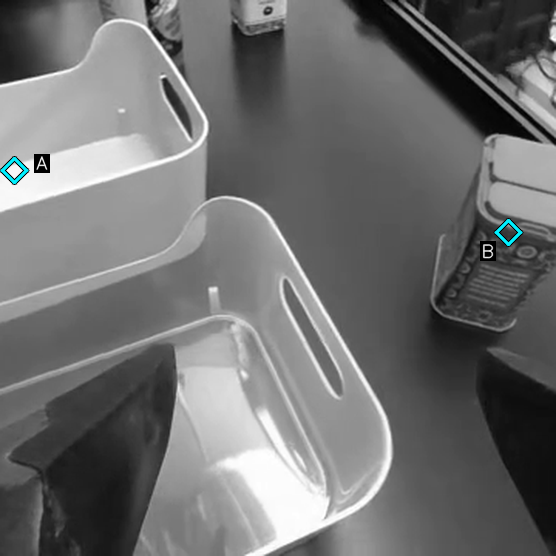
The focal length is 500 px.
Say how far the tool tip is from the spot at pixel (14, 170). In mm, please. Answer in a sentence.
Distance is 311 mm.
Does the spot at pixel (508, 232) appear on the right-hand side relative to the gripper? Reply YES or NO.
YES
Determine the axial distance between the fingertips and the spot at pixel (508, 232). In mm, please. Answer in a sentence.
It's 118 mm.
